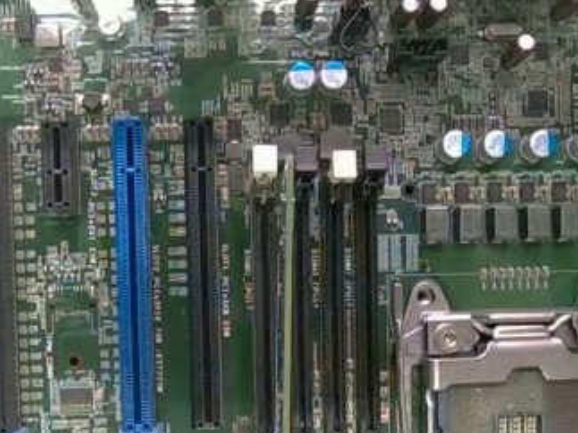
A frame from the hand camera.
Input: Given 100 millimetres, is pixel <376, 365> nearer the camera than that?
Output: nope
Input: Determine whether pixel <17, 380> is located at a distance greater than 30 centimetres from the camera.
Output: nope
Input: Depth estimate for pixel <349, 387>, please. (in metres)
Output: 0.212 metres
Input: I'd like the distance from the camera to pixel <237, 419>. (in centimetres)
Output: 20.9 centimetres
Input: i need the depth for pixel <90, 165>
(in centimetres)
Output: 21.2 centimetres
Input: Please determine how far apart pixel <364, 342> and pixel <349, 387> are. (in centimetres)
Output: 1.4 centimetres
